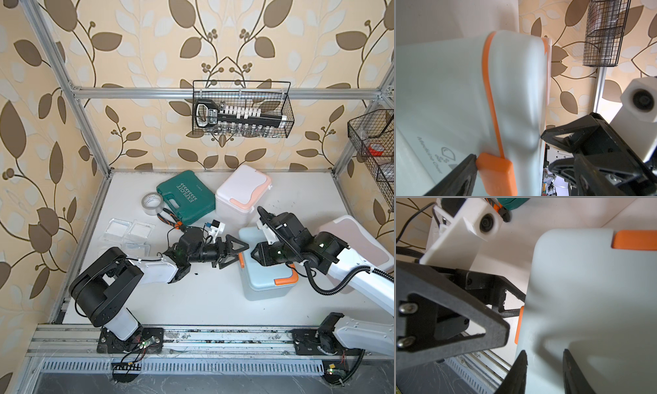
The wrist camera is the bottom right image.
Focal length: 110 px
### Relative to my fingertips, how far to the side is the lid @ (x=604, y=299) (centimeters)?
right 4.9 centimeters

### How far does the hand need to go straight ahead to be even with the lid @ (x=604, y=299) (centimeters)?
1.6 centimeters

